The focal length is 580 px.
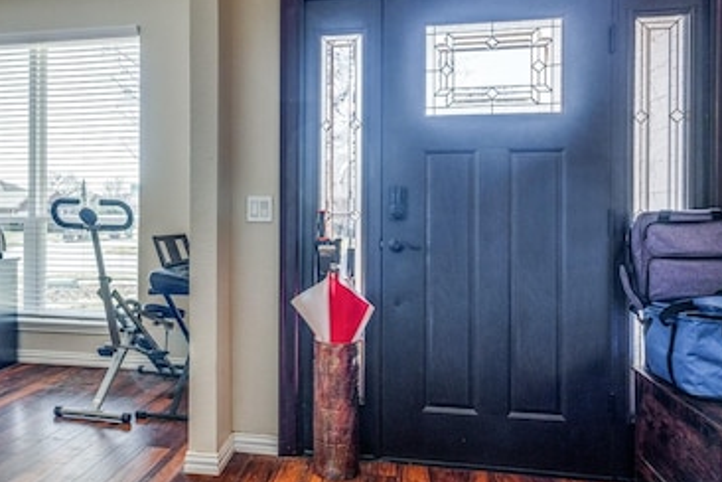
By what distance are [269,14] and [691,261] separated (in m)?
1.97

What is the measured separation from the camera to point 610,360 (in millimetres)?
2607

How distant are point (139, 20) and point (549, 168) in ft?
9.93

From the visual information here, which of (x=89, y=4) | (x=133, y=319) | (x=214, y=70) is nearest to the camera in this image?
(x=214, y=70)

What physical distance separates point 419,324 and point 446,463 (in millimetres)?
610

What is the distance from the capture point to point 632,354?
2622 millimetres

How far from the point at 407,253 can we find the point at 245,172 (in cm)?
81

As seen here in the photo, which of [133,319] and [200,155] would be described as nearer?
[200,155]

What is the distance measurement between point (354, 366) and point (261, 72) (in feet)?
4.47

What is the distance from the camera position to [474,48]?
8.45ft

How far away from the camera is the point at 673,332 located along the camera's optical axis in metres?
2.16

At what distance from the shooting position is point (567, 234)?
259cm

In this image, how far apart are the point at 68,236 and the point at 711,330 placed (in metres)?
3.94

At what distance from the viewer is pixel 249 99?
2.59m

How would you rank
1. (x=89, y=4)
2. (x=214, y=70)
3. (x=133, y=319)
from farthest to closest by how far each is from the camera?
1. (x=89, y=4)
2. (x=133, y=319)
3. (x=214, y=70)

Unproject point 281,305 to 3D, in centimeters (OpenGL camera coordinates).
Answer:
(-37, -29, -261)

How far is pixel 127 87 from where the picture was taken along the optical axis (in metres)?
4.00

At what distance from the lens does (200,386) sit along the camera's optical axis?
243 cm

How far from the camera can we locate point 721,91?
8.20 feet

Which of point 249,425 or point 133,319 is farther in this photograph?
point 133,319

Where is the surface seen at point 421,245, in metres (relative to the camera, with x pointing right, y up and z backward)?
(0.25, -0.02, -2.62)

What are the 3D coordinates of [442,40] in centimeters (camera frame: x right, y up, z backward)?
(34, 88, -259)

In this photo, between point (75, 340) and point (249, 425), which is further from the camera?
point (75, 340)
